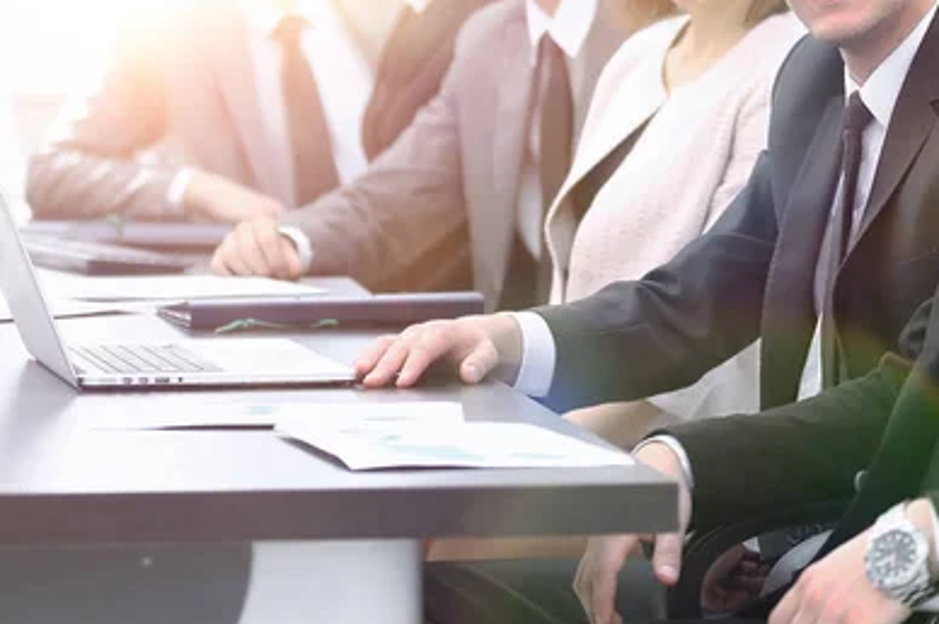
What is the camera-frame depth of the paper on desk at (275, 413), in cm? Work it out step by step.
Edges: (93, 413), (464, 413)
Real size across the view ~ 33.7 cm
Size in pixels = 464 - 93 = 371 px
Focal length ~ 2040 px
Depth = focal length * real size / size in pixels = 2040 * 33.7 / 371 = 185.3 cm
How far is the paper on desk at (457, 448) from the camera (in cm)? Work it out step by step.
Edges: (306, 448), (611, 448)
Real size across the view ~ 24.6 cm
Size in pixels = 611 - 306 = 305 px
Depth = focal length * real size / size in pixels = 2040 * 24.6 / 305 = 164.5 cm
